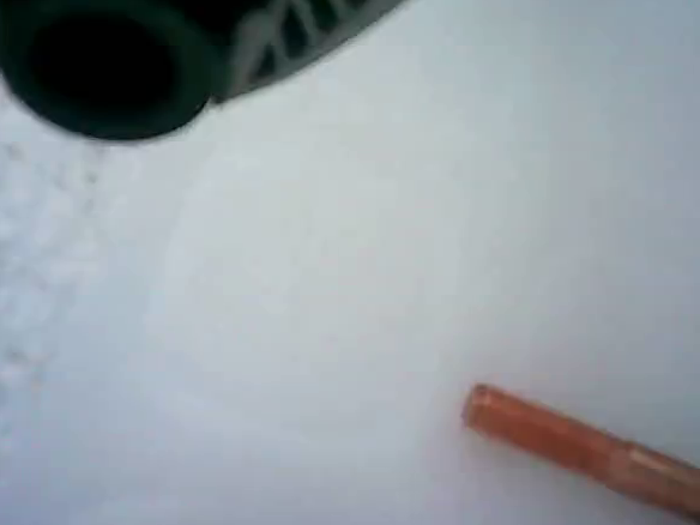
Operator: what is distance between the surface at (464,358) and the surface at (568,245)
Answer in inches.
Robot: About 2.7 inches apart.
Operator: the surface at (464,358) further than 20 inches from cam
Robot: no
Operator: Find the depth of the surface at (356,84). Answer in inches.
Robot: Looks like 8.7 inches.
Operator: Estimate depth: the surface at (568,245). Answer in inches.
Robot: Roughly 9.1 inches.
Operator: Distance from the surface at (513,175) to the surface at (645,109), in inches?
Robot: Roughly 2.3 inches in a straight line.
